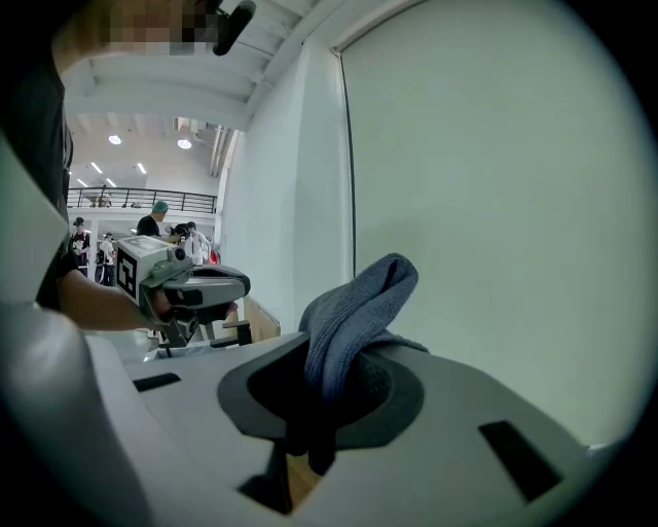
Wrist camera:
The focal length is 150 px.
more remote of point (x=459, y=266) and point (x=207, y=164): point (x=207, y=164)
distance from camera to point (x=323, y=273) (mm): 495
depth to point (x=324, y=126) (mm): 514
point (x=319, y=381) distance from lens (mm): 80
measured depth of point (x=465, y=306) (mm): 284
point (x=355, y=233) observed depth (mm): 546
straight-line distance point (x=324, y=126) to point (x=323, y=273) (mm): 583
